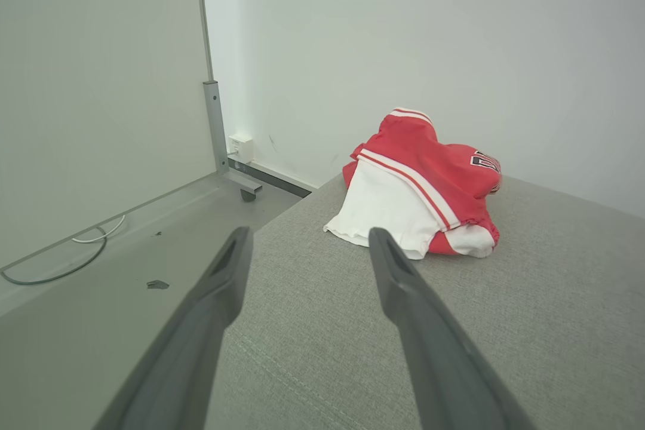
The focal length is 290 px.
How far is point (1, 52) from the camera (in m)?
0.500
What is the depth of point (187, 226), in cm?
90.7
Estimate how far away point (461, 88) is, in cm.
61.4
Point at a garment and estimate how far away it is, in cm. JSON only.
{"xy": [420, 192], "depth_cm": 31.6}
